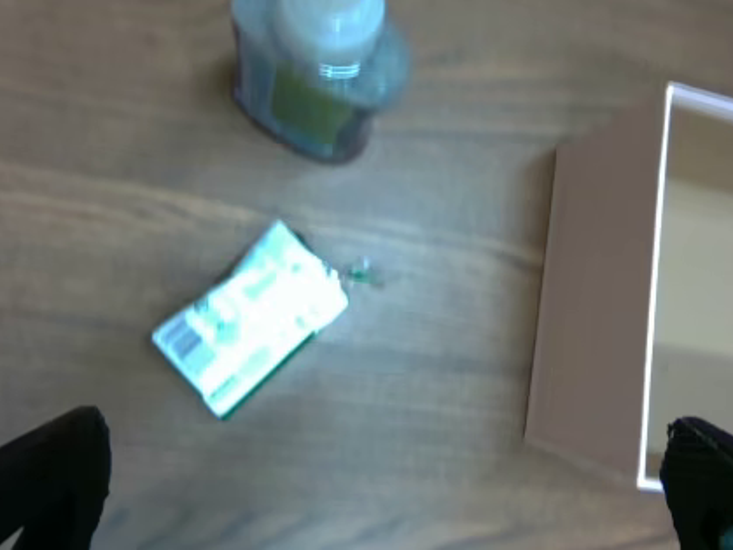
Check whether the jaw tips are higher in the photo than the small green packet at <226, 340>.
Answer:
No.
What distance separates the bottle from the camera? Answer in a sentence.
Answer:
The bottle lies at roughly 22.9 cm from the camera.
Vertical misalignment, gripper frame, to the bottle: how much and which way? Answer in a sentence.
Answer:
In the gripper's frame, the bottle's up/down displacement from the approach line is 3.4 cm up.
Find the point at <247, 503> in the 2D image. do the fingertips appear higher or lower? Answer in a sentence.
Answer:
In the 2D image, the fingertips appear higher than the point at <247, 503>.
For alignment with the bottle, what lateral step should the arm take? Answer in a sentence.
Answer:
The side offset from the fingertips to the bottle works out to 2.6 cm left.
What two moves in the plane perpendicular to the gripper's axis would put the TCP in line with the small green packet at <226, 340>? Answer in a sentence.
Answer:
The alignment correction needed for the small green packet at <226, 340> in the gripper's own frame is 8.0 cm left and 9.5 cm down.
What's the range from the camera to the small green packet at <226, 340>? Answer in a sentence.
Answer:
The z-distance from the camera to the small green packet at <226, 340> is 27.7 cm.
